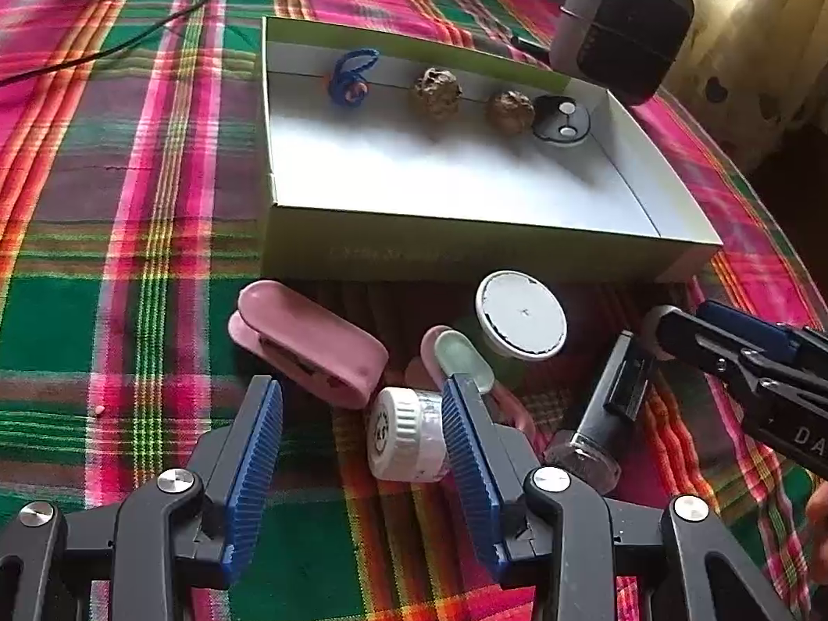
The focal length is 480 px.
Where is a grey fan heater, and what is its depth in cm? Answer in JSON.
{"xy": [622, 19], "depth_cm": 31.1}
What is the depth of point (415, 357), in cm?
16.0
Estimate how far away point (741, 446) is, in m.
0.175
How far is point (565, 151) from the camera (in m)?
0.283
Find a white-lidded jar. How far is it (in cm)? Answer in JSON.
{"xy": [521, 317], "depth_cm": 14.8}
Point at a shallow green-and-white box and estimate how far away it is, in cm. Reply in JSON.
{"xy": [642, 196], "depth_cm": 27.0}
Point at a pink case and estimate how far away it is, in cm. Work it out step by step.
Position in the image: (310, 342)
Endpoints: (237, 304), (380, 387)
Size in the image = sqrt((380 - 237)^2 + (387 - 304)^2) = 165 px
Actual size ≈ 4.7 cm
Depth = focal length * actual size / size in the image = 480 * 4.7 / 165 = 13.7 cm
